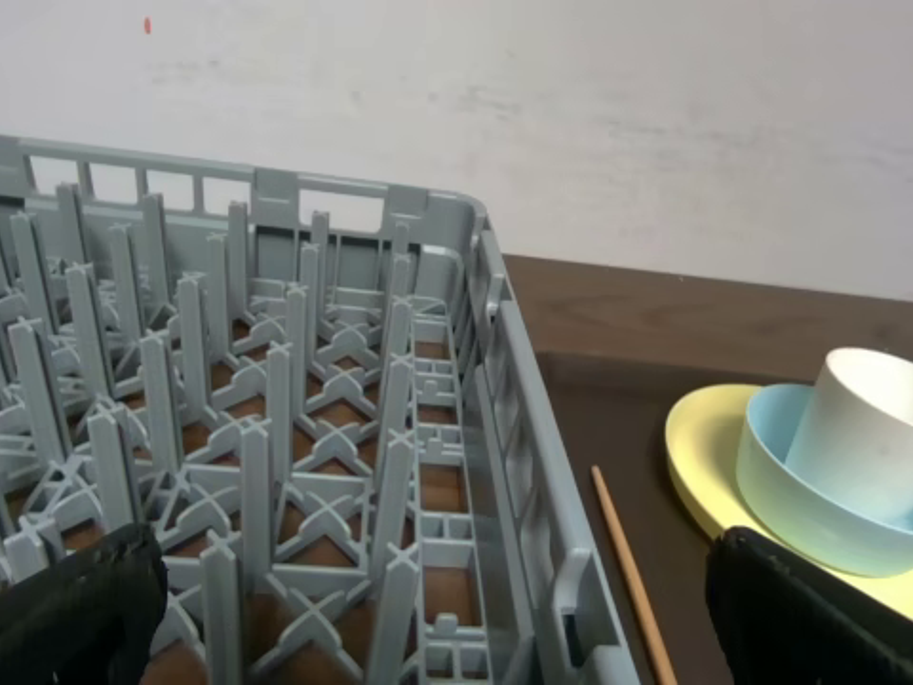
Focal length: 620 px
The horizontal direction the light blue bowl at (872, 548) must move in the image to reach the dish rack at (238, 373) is left.
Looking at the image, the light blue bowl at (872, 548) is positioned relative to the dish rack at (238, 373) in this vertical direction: down.
